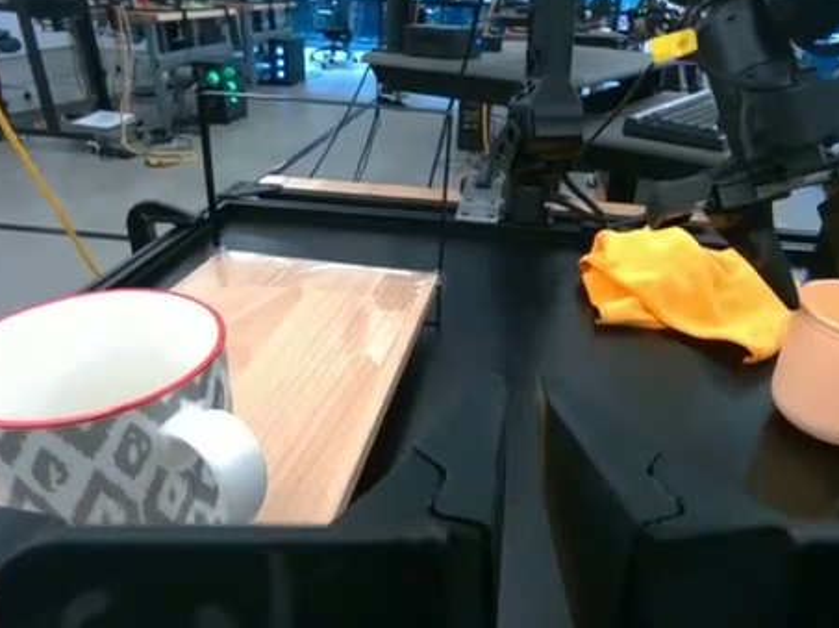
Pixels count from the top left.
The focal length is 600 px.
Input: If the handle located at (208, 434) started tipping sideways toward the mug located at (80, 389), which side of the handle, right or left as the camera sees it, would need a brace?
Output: Left.
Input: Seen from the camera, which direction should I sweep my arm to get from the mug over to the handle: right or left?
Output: Right.
